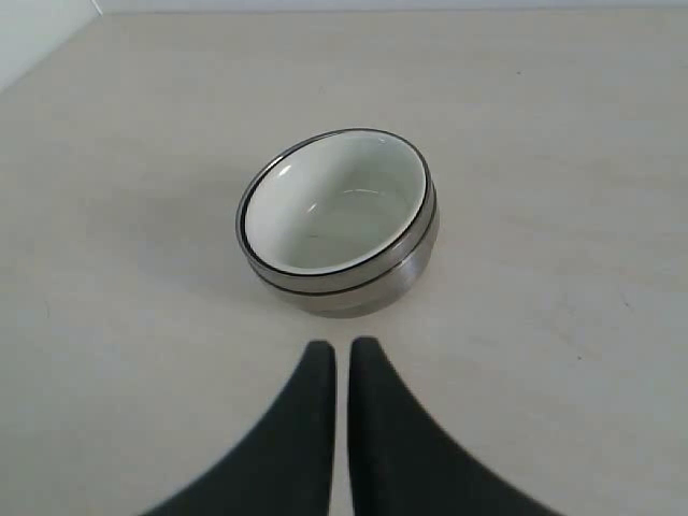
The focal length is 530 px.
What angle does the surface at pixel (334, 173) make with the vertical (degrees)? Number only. 9
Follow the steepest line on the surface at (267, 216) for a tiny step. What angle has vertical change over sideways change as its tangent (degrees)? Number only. 71
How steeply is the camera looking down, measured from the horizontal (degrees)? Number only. 48
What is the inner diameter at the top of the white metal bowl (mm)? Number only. 124
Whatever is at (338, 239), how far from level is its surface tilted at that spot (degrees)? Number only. 12
